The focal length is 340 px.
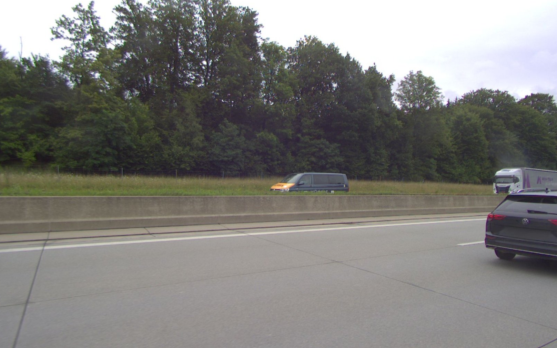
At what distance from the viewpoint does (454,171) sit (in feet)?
269

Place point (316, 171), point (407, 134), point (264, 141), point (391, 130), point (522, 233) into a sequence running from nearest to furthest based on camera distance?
1. point (522, 233)
2. point (264, 141)
3. point (316, 171)
4. point (391, 130)
5. point (407, 134)

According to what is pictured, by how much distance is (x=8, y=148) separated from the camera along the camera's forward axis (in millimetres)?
37987

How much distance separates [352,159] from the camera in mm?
63568

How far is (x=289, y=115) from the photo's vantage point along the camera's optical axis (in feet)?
188

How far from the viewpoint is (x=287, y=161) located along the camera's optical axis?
57367 mm

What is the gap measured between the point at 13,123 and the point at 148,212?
133 feet

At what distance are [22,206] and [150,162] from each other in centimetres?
3683

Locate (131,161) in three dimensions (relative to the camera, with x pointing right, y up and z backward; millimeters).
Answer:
(-19246, 1552, -43664)

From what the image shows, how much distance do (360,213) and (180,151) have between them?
3359 centimetres

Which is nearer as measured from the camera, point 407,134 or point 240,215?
point 240,215

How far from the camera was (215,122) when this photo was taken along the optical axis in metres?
59.7

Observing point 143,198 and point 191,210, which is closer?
point 143,198

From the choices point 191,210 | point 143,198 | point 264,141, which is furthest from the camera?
point 264,141

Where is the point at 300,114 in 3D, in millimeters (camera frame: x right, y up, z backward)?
(3897, 10168, -61191)

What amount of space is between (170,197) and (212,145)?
36920 millimetres

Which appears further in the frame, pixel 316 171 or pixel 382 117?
pixel 382 117

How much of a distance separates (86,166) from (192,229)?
36231 mm

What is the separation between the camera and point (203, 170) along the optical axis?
49014 mm

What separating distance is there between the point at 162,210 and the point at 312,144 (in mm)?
49925

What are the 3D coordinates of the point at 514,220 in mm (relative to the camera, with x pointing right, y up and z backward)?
(3151, -600, -4681)

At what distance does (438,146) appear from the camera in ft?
268

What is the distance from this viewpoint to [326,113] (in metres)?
63.0
